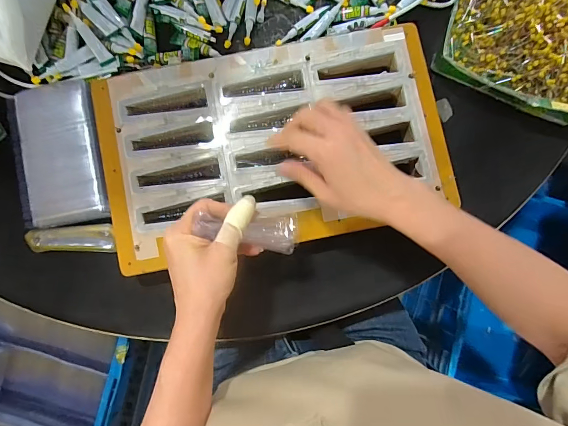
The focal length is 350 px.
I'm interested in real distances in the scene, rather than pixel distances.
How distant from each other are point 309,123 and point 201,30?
8.96 inches

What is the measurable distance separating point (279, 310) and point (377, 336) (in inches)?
5.98

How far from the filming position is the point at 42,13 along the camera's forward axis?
0.405m

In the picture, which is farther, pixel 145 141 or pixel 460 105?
pixel 460 105

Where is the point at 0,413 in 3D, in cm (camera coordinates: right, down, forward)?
(-47.2, 33.3, 56.6)

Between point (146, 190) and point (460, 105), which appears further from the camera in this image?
point (460, 105)

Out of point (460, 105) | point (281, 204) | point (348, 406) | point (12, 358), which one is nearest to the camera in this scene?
point (348, 406)

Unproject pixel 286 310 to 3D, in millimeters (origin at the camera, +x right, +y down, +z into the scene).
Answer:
(3, 117, 419)

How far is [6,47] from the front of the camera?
36.7cm

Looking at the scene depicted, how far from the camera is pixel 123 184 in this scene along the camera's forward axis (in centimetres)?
38.5

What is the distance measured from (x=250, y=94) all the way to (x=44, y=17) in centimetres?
26.6

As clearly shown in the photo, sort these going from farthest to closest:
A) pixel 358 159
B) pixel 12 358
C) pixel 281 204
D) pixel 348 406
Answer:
pixel 12 358, pixel 281 204, pixel 358 159, pixel 348 406

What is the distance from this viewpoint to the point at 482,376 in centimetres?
69.6

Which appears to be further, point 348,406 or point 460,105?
point 460,105

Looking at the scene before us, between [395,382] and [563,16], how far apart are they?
1.492 feet

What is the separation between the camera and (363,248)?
0.435 meters

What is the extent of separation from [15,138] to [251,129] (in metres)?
0.281

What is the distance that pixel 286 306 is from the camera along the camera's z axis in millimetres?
420

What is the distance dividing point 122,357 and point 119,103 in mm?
399

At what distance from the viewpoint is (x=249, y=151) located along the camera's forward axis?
0.394m

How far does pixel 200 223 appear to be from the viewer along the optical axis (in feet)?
0.976

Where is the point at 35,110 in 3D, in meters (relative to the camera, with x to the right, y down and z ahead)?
(-0.304, -0.126, 0.417)

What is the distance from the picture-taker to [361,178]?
29.8 cm
